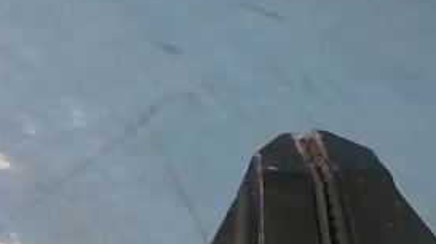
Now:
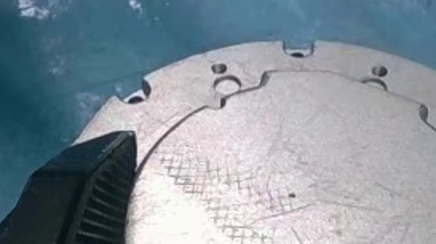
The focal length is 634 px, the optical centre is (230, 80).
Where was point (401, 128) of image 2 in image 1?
out of view
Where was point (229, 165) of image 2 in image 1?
out of view
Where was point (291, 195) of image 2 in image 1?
out of view
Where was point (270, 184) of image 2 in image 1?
out of view
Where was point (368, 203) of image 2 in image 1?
out of view
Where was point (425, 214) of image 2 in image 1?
out of view
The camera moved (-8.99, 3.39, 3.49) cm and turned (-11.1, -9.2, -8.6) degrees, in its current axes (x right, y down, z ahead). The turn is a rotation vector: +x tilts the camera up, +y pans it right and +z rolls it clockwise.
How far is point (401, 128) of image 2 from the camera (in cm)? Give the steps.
Same point in image 1: out of view, so can't triangulate
Depth by eye: about 10.4 cm
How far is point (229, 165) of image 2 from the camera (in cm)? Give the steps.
Same point in image 1: out of view, so can't triangulate
Depth by eye: about 9.9 cm
